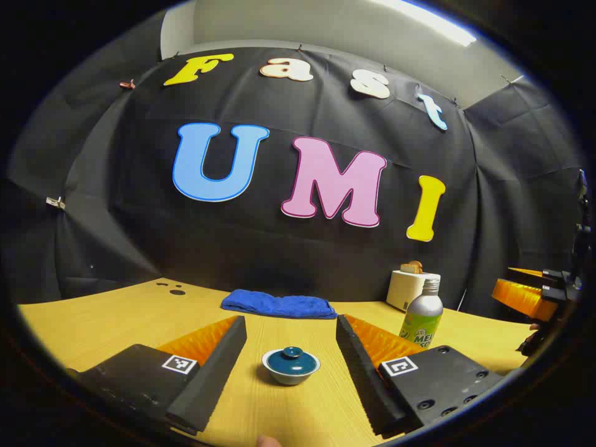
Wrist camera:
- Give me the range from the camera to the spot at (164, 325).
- 11.7 inches.
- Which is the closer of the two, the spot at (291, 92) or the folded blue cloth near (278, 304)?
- The folded blue cloth near (278, 304) is closer.
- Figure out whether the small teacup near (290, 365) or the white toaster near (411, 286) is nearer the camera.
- Going with the small teacup.
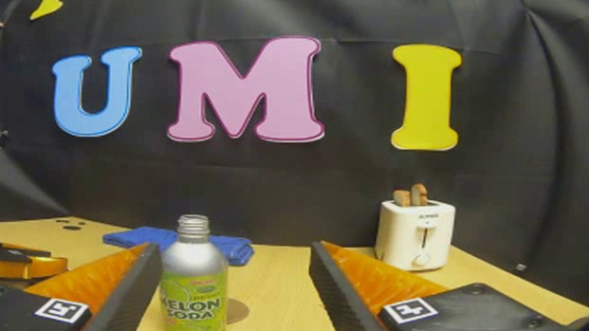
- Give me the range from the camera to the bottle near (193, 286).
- 9.3 inches.
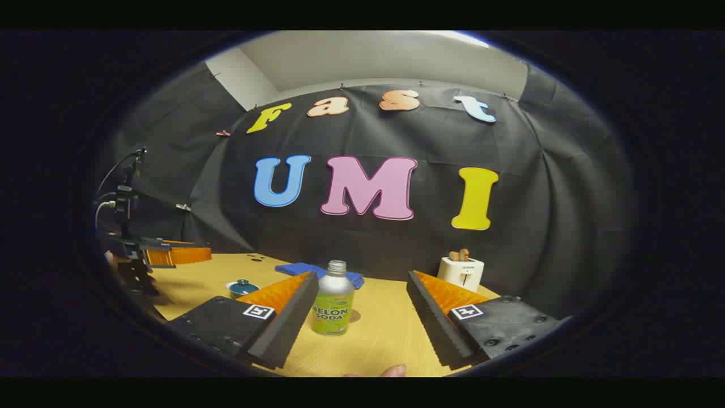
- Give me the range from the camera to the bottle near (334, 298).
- 9.9 inches.
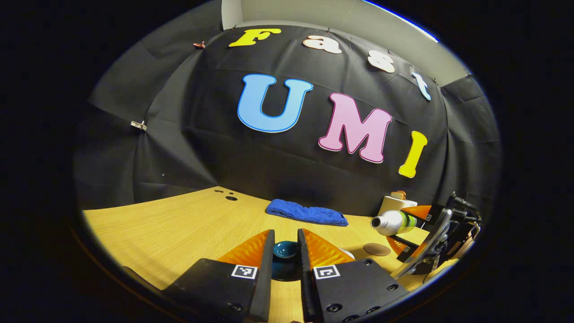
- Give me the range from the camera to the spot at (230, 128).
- 25.4 inches.
